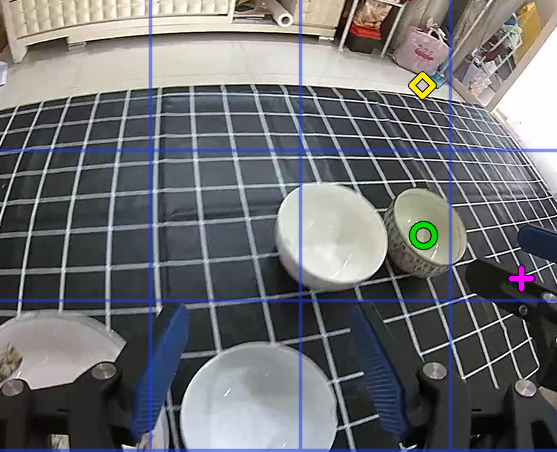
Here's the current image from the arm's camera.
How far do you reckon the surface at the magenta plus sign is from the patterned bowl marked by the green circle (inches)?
about 11.5 inches
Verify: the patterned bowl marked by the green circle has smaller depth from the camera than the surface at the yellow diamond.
yes
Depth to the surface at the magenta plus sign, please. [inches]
about 4.5 inches
